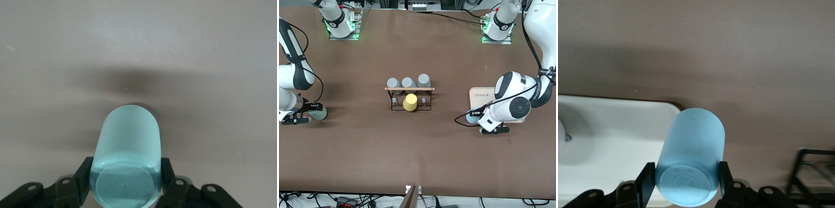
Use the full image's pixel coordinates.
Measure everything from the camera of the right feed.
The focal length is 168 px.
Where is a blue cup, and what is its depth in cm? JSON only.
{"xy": [692, 147], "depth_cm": 13.9}
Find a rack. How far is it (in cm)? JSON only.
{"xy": [813, 173], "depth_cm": 34.2}
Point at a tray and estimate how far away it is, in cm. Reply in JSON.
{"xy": [610, 130], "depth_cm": 28.1}
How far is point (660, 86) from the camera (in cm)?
26.4
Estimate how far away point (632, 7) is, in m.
0.226
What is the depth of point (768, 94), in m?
0.280
